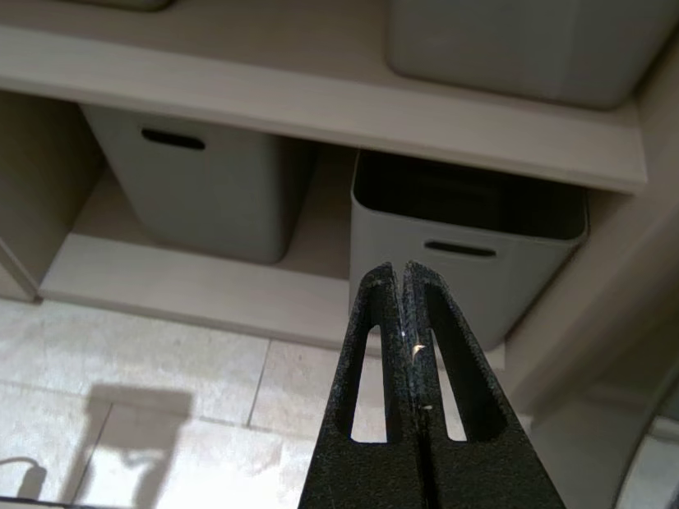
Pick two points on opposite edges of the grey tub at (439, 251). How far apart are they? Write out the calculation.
Physical span ≈ 23.7 cm
Endpoints: (350, 236), (558, 272)
Span in pixels = √((558 - 350)² + (272 - 236)²) = 211 px
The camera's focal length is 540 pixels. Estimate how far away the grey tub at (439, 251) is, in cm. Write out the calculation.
Distance = focal length × physical span / span in pixels = 540 × 23.7 / 211 = 60.7 cm
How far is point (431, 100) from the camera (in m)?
0.492
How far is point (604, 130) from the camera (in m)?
0.486
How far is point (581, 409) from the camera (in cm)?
51.8
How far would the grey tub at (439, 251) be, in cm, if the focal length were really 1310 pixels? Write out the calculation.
Distance = focal length × physical span / span in pixels = 1310 × 23.7 / 211 = 147.1 cm
